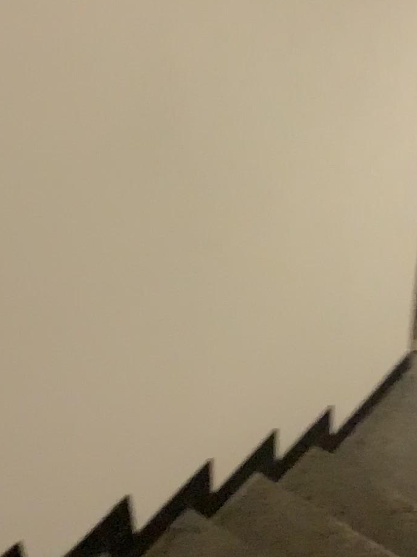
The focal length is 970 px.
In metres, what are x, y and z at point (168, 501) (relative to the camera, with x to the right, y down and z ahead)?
(-0.10, 0.55, 2.45)

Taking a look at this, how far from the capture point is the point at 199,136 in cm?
201

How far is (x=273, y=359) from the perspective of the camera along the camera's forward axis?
2736 millimetres

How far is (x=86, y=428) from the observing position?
6.93ft

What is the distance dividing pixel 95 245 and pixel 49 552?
0.72m

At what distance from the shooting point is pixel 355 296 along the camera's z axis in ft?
9.87

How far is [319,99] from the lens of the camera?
92.2 inches

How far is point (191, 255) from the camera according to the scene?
218cm

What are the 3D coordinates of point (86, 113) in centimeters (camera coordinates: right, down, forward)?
(-22, -29, 172)

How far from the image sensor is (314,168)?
96.9 inches

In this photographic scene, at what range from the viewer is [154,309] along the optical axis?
7.04 feet

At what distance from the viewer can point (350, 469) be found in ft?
10.4

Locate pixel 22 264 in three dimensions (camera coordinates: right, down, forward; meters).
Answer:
(-0.33, -0.03, 1.75)
